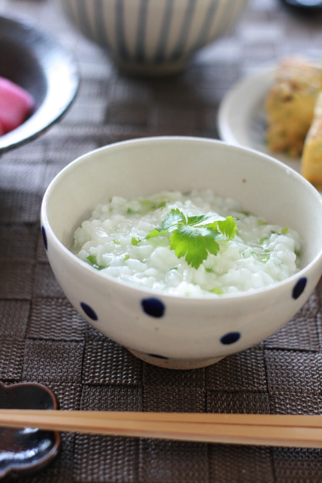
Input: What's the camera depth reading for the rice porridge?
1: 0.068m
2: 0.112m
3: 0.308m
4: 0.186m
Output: 3
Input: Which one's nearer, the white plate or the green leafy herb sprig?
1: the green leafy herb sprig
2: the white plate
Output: 1
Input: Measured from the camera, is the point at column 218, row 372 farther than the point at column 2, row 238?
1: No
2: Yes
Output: 1
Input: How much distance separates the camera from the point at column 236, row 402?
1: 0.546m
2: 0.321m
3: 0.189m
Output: 2
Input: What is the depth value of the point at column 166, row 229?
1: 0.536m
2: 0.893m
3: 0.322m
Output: 3
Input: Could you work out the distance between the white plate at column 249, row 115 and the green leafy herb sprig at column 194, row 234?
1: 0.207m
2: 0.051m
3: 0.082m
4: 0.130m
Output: 1
